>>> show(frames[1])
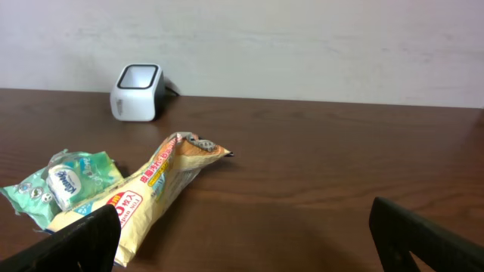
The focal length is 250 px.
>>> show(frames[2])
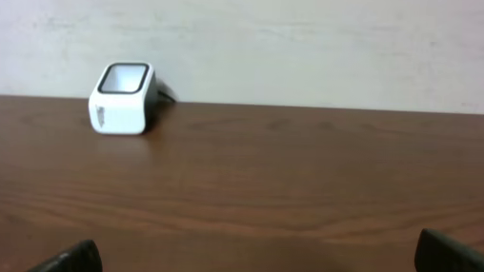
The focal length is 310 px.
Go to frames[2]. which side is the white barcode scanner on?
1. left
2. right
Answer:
1. left
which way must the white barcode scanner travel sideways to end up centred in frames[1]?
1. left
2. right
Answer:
2. right
